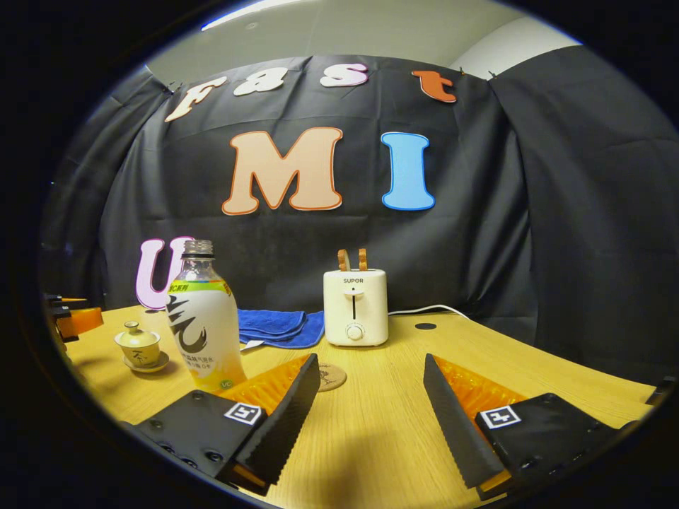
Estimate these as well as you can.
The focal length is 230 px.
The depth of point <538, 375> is 185 mm.
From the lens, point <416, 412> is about 191 mm away.
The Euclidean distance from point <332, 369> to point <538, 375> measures 328 mm.
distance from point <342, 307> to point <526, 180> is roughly 881 mm
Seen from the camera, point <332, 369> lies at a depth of 329 mm.
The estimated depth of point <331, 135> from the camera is 669 mm.
